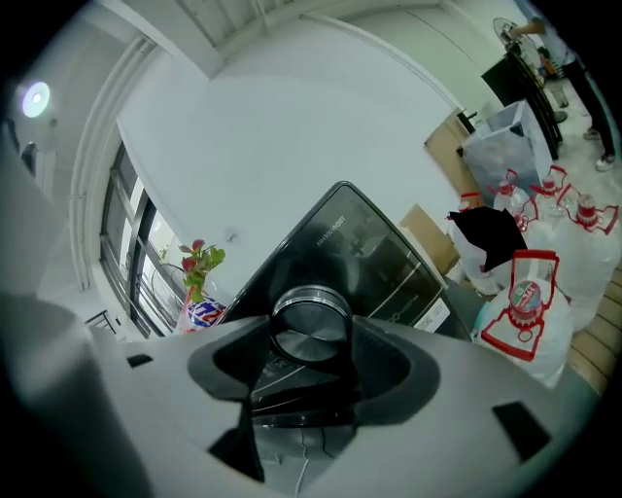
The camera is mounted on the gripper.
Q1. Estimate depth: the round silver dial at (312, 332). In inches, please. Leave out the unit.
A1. 3.7

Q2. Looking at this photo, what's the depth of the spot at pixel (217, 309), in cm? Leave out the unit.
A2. 32.1

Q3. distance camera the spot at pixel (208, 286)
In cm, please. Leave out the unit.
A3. 22.4

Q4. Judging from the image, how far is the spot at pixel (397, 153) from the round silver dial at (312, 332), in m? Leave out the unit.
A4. 1.071

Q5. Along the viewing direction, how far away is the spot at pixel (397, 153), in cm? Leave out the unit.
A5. 74.8

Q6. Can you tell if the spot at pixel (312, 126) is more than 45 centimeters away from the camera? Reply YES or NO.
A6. YES.

